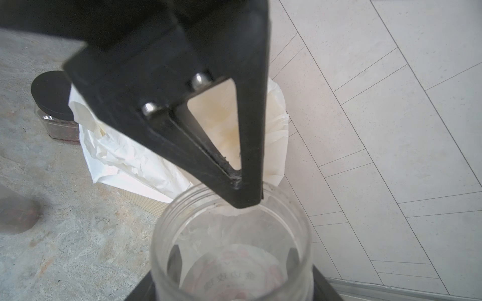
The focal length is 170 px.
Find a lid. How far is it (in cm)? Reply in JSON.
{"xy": [51, 85], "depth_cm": 29.2}
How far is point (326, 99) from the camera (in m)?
0.449
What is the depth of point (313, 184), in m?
0.568
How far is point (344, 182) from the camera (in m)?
0.500
